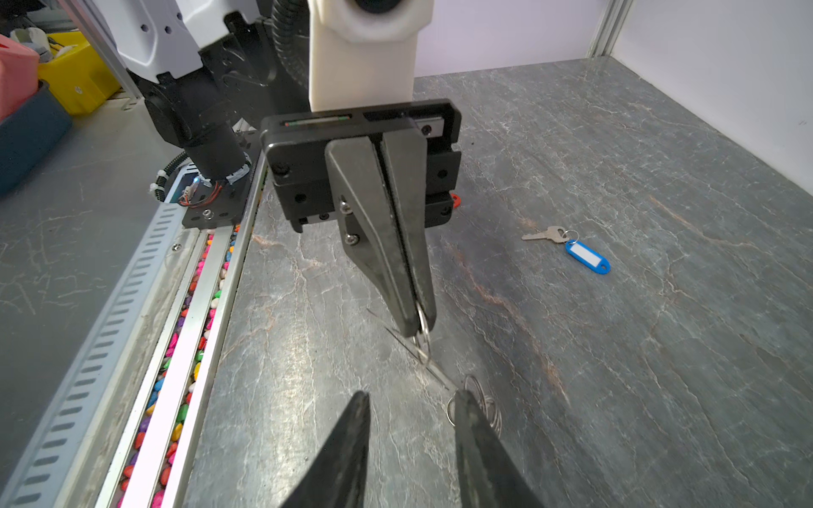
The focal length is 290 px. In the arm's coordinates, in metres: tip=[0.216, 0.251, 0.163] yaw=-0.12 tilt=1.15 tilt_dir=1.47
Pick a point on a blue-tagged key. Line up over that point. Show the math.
Blue-tagged key: pixel (568, 247)
Where the gripper would land: (415, 454)
Offset right in the image ≈ 0.174 m
Offset up in the image ≈ 0.177 m
Image right, in the arm's axes = (cos(yaw), sin(yaw)) = (cos(-0.12), sin(-0.12)) = (0.993, -0.120)
Image up, in the arm's axes = (-sin(yaw), cos(yaw)) = (0.120, 0.993)
Move = offset right × image right + offset up × image up = 0.174 × (0.993, -0.120) + 0.177 × (0.120, 0.993) = (0.194, 0.155) m
Target = tip + move = (0.216, 0.251) + (0.194, 0.155) = (0.410, 0.406) m
Length of the move = √(0.194² + 0.155²) = 0.248 m
Lined up before the move (within 0.02 m)? 0.248 ≥ 0.02, so no
